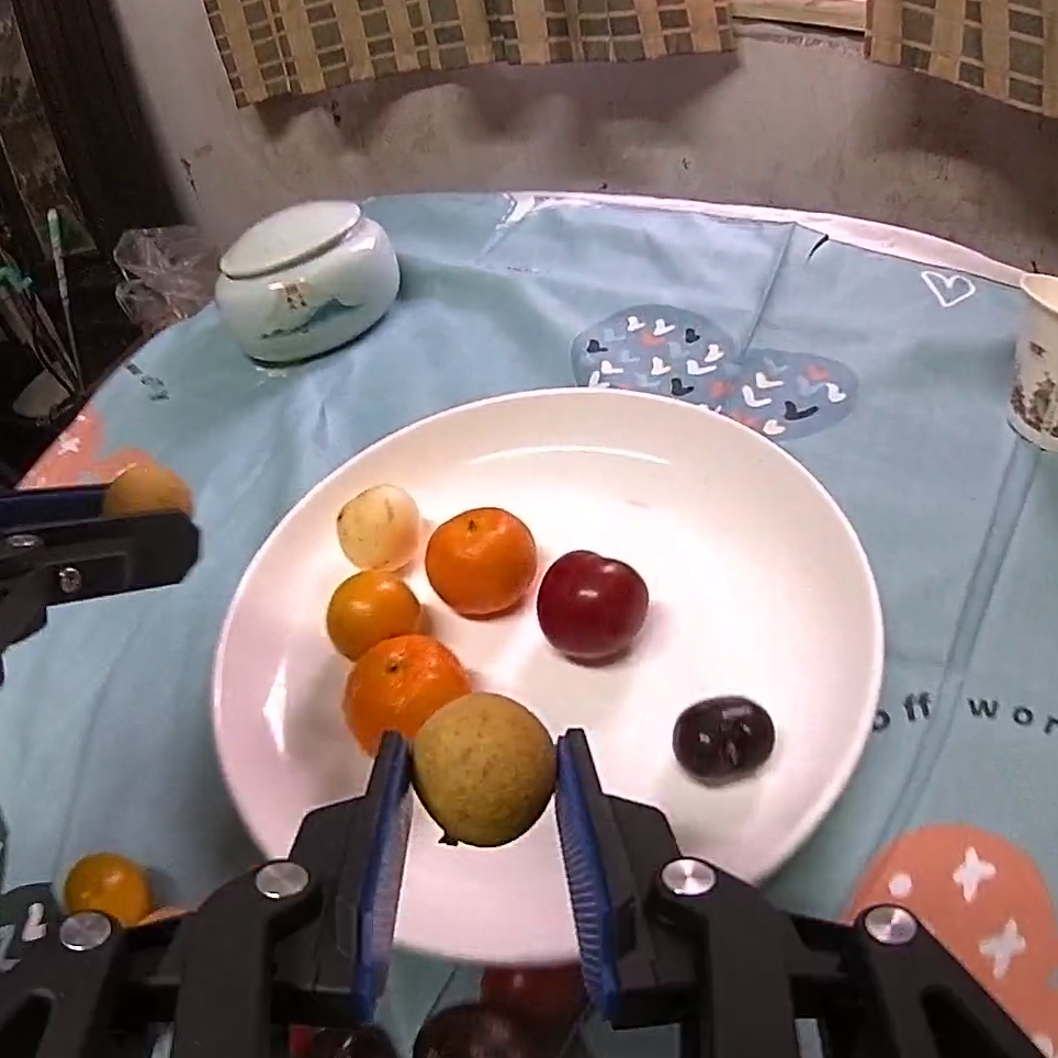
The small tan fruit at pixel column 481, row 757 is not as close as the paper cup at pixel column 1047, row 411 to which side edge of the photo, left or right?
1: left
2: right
2
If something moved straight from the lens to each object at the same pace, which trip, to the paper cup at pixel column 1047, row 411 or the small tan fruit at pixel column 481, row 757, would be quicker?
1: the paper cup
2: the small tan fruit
2
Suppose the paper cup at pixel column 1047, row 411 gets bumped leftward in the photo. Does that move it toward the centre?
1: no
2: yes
2
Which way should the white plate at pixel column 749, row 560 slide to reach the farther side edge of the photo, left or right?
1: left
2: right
1
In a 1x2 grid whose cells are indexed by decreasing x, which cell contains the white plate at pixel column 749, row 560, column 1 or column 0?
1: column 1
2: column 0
2
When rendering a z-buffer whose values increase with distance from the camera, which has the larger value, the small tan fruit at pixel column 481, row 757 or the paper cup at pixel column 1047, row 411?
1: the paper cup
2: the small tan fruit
1
